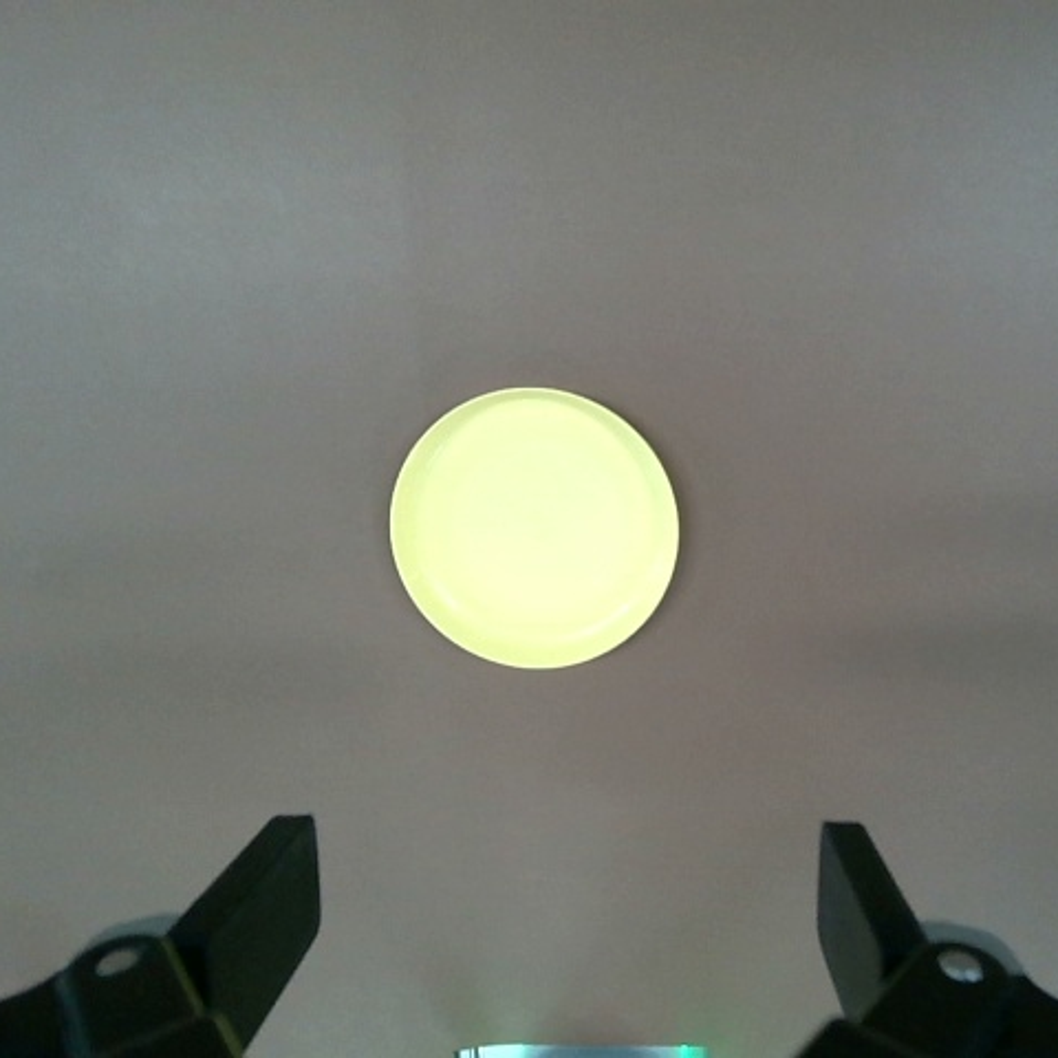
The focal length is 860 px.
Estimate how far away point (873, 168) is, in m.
0.507
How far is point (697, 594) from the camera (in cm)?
57.3
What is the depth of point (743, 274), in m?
0.524
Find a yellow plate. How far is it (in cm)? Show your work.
Position in the image: (534, 530)
Edges: (391, 529), (679, 529)
Apparent span = 679 - 391 = 288 px
Real span ≈ 18.7 cm
Distance from the camera = focal length * real span / apparent span = 860 * 18.7 / 288 = 55.8 cm
